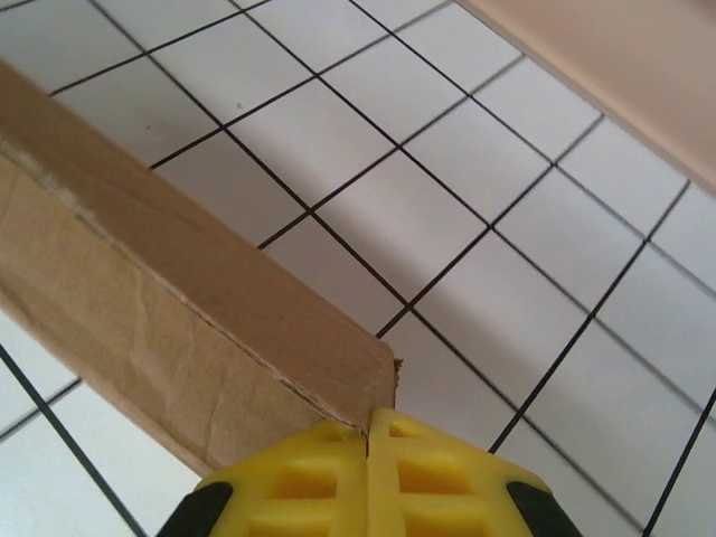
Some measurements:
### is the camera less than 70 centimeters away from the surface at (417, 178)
yep

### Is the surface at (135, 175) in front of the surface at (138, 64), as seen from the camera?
yep

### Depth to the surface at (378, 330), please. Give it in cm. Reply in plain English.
From the viewpoint of this photo, the surface at (378, 330) is 29.4 centimeters away.

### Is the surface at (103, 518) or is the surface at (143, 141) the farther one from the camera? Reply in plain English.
Comparing the surface at (103, 518) with the surface at (143, 141), the object at greater depth is the surface at (143, 141).

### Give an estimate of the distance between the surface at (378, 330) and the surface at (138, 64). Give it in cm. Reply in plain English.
A string stretched from the surface at (378, 330) to the surface at (138, 64) would measure 29.0 centimeters.

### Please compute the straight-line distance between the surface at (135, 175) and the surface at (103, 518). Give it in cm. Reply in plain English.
The surface at (135, 175) and the surface at (103, 518) are 19.3 centimeters apart.

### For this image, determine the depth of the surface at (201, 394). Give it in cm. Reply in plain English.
The camera's distance to the surface at (201, 394) comes out to 11.1 centimeters.

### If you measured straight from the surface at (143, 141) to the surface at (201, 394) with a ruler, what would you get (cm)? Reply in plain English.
As the crow flies, the surface at (143, 141) to the surface at (201, 394) is 27.7 centimeters.

